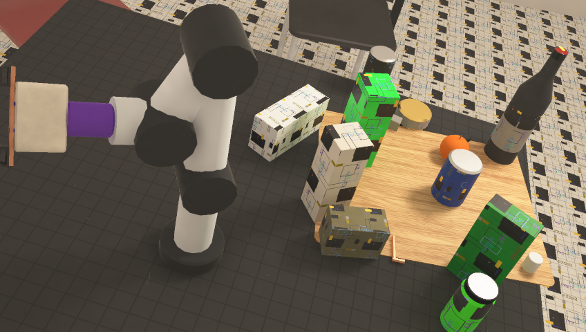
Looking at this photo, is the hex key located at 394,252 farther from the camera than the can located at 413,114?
No.
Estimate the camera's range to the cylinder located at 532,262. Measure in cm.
About 125.0 cm from the camera.
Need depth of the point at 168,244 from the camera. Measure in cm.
Its depth is about 108.6 cm.
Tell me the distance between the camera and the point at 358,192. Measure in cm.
I'd say 132.7 cm.
